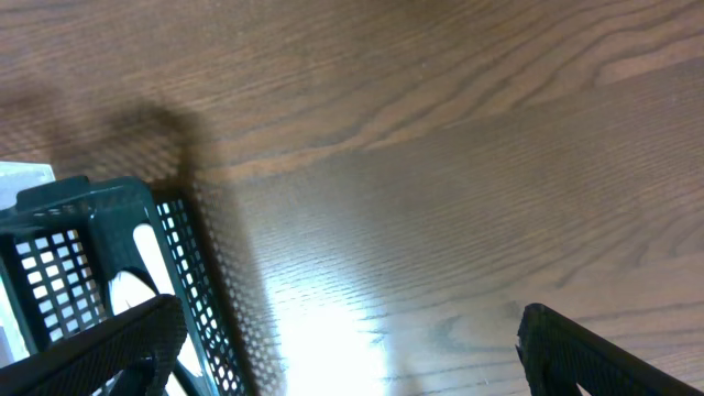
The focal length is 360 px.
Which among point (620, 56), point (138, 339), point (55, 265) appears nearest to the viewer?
point (138, 339)

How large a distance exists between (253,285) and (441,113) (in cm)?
24.4

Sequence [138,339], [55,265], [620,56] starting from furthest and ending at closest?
1. [620,56]
2. [55,265]
3. [138,339]

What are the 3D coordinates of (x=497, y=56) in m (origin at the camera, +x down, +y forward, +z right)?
(-0.128, 0.325, 0.136)

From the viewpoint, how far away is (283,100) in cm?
33.1

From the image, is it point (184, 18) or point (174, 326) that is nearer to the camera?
point (174, 326)

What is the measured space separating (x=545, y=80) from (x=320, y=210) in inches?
9.47

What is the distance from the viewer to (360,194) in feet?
1.12

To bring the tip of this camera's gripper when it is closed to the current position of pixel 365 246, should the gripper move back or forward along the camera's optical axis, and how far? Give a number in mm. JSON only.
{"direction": "forward", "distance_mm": 251}

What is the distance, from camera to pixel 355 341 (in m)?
0.36

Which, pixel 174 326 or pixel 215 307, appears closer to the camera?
pixel 174 326

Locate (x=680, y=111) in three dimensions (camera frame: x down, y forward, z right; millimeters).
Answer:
(-79, 328, 307)

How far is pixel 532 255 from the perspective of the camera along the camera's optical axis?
344 mm

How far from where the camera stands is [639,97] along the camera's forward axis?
1.073 ft

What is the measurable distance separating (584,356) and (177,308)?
0.10m

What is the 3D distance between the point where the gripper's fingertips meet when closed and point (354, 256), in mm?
253

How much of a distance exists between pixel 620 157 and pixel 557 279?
5.12 inches

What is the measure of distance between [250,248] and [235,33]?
20.1 centimetres

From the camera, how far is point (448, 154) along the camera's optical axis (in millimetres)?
335

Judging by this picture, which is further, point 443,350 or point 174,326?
point 443,350

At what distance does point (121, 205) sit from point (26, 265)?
83 millimetres

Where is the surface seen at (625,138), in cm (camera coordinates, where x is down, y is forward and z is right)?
(-5.5, 33.1, 25.9)

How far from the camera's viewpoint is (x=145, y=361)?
8.0 cm

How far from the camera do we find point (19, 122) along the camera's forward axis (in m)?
0.34

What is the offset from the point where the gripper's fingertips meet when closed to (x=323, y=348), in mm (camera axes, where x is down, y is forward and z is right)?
(118, 263, -25)

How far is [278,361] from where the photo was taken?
14.16 inches

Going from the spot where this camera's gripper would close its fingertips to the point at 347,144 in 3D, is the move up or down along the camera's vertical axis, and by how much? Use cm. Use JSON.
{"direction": "up", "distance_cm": 8.3}
